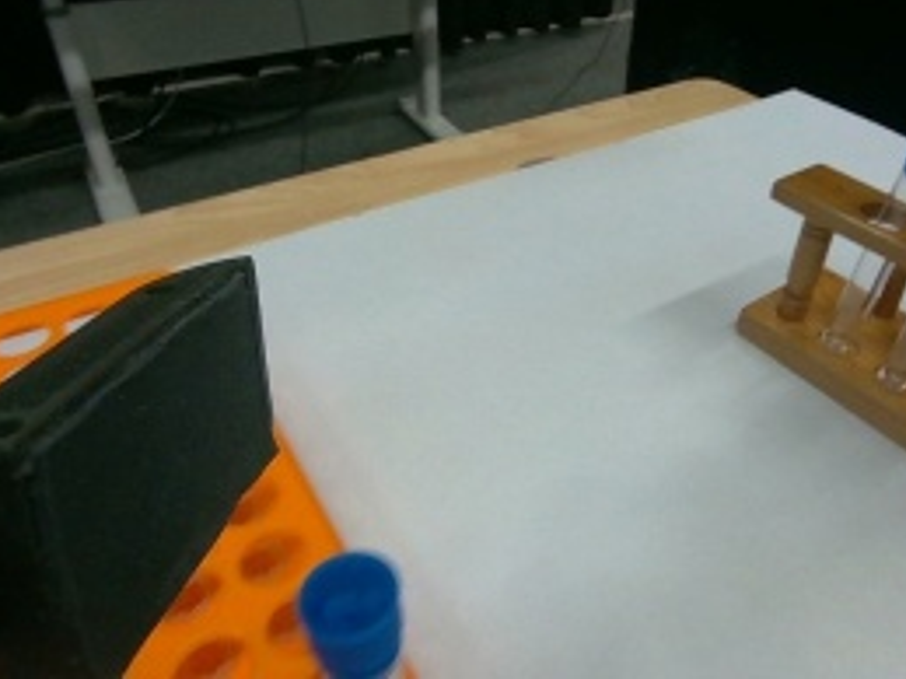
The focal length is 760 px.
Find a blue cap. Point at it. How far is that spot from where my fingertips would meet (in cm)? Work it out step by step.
Where the fingertips would meet: pixel (632, 310), depth ~ 11.4 cm
Blue cap: pixel (348, 593), depth ~ 12.5 cm
Forward = object depth - fingertip depth = 12.5 - 11.4 = 1.1 cm
Right of the fingertips ~ -4.6 cm
Down from the fingertips ~ 4.7 cm
Total distance = sqrt(forward**2 + right**2 + down**2) = sqrt(1.1**2 + (-4.6)**2 + 4.7**2) = 6.7 cm
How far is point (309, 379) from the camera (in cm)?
33.2
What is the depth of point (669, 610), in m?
0.254
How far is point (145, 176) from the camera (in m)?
1.681
